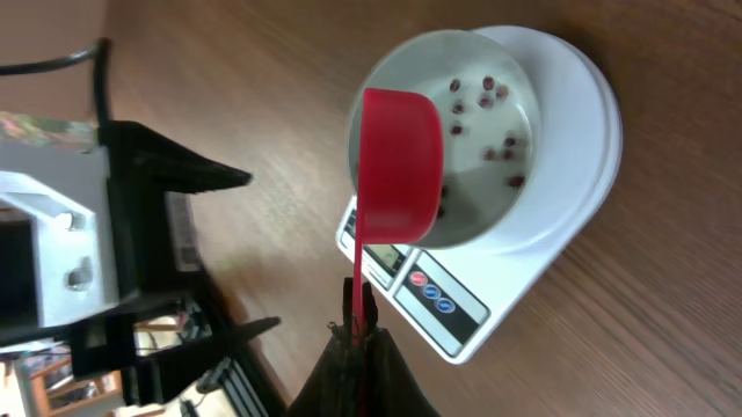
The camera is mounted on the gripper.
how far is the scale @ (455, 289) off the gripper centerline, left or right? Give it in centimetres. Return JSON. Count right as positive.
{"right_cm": 6.2}
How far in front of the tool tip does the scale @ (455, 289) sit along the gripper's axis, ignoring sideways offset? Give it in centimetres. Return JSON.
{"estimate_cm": 15.2}
